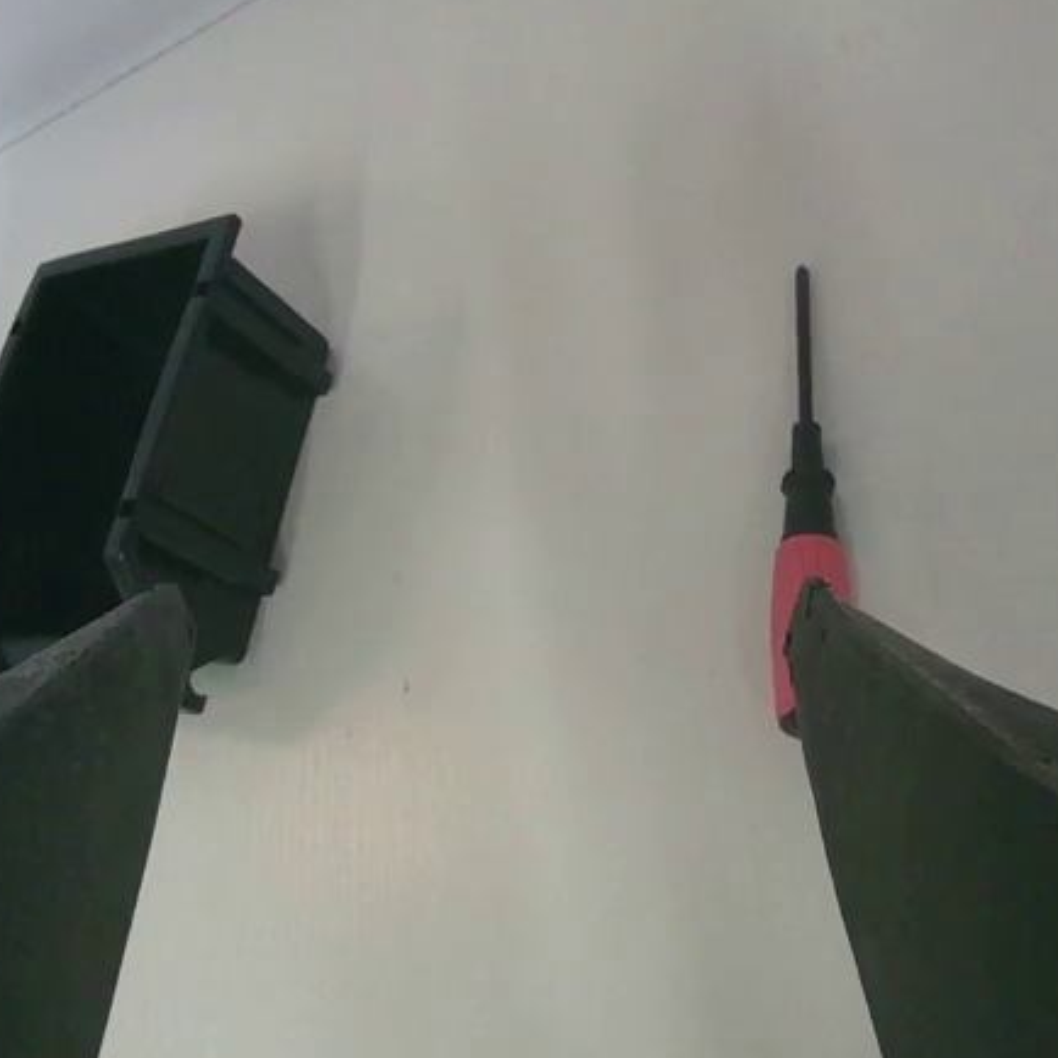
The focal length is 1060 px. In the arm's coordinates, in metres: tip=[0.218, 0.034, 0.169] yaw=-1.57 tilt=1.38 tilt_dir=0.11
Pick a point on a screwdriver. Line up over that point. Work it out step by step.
Screwdriver: pixel (810, 552)
Spot straight below the gripper: (787, 795)
Error right in the image ≈ 0.017 m
Error up in the image ≈ 0.062 m
Image right, in the arm's axes = (cos(yaw), sin(yaw)) = (cos(-1.57), sin(-1.57)) = (0.001, -1.000)
Image up, in the arm's axes = (-sin(yaw), cos(yaw)) = (1.000, 0.001)
Move = error right × image right + error up × image up = 0.017 × (0.001, -1.000) + 0.062 × (1.000, 0.001) = (0.062, -0.017) m
Goal = tip + move = (0.218, 0.034) + (0.062, -0.017) = (0.280, 0.017) m
Distance to move = √(0.062² + (-0.017)²) = 0.064 m
Lined up before the move (within 0.02 m)? 0.064 ≥ 0.02, so no
